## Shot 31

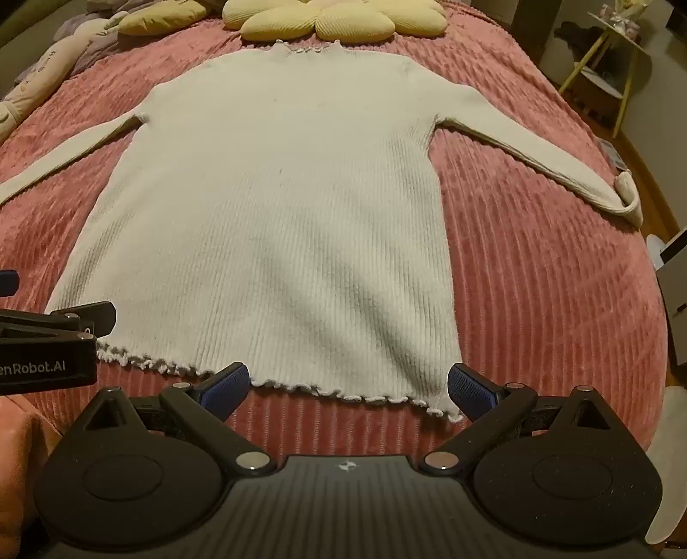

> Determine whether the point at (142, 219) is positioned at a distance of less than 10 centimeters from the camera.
No
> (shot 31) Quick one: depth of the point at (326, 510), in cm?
4.1
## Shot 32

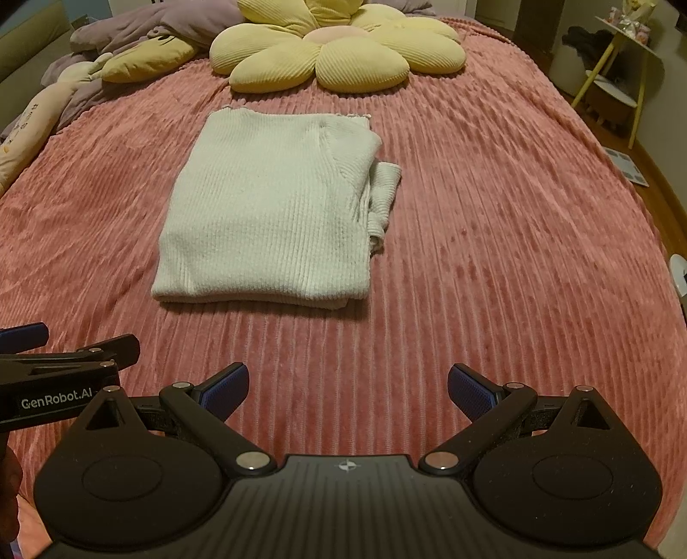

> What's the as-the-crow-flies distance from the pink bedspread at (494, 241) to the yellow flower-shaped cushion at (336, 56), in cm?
39.8
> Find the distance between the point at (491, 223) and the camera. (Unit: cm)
30.5
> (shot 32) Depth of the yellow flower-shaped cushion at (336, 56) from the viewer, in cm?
42.7
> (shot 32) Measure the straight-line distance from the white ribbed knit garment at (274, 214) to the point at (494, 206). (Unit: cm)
23.1
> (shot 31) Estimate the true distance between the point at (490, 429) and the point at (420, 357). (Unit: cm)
14.8
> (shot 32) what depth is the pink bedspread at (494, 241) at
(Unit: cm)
29.0
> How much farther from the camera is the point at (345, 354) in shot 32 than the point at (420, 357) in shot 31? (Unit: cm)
3.7
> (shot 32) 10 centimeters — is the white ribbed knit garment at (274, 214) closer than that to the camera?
No
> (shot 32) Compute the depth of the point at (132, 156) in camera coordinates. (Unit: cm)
41.9
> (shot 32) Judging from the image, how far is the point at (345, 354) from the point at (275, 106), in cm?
40.5
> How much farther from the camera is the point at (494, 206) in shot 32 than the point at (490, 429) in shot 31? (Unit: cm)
25.3
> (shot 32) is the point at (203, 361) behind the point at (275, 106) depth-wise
No
